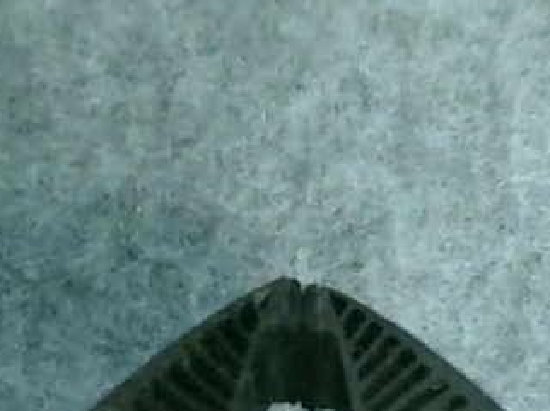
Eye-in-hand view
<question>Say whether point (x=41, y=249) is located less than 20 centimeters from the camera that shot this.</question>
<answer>Yes.</answer>
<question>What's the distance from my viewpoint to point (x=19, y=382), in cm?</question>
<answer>15.2 centimeters.</answer>
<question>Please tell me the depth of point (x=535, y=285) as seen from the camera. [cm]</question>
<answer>15.6 centimeters.</answer>
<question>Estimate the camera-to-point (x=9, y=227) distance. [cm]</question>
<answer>15.7 centimeters.</answer>
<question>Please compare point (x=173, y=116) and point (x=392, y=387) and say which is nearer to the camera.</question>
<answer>Point (x=392, y=387).</answer>
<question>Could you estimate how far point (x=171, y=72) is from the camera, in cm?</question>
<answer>16.4 centimeters.</answer>
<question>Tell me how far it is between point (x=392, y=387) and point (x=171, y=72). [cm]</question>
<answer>9.0 centimeters.</answer>
